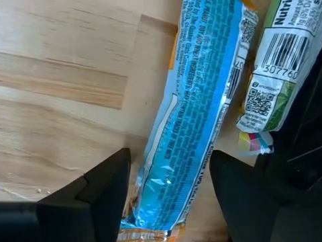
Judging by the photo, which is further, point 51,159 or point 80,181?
point 51,159

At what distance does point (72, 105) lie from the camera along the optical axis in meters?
0.10

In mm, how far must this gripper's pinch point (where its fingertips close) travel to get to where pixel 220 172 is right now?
26

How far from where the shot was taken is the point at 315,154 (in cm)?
11.3

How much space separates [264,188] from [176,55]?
0.191ft

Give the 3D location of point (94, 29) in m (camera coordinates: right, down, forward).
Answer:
(-0.031, -0.042, 0.099)

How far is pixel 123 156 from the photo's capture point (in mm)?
93

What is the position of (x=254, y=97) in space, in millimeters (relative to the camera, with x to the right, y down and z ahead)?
(44, -11, 104)

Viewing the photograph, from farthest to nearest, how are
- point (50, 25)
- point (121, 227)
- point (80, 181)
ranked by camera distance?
point (121, 227), point (50, 25), point (80, 181)

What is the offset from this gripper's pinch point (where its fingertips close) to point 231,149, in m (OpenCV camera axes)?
(0.035, -0.004, 0.019)

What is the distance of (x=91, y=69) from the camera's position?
4.00 inches

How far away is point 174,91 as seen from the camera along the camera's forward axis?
90 mm

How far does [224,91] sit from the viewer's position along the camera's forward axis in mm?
89

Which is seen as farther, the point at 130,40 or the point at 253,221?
the point at 130,40

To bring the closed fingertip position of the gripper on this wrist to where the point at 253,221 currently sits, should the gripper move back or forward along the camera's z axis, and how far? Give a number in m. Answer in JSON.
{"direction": "back", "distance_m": 0.040}

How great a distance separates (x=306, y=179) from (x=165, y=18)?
11.1cm

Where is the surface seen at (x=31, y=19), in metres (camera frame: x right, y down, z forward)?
(-0.056, -0.044, 0.092)

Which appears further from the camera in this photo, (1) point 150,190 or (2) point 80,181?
(1) point 150,190

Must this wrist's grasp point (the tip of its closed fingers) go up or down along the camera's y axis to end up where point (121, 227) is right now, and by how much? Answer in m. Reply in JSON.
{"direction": "down", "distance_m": 0.037}

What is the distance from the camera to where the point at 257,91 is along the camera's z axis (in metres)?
0.10

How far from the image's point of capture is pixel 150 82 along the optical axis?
0.11 m

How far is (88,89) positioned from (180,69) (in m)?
0.05

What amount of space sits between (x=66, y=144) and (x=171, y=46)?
7.1 cm

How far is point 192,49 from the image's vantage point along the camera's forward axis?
0.08m

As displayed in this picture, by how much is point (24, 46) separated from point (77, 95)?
30 millimetres

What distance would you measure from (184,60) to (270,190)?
0.179ft

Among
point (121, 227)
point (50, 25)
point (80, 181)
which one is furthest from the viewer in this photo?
point (121, 227)
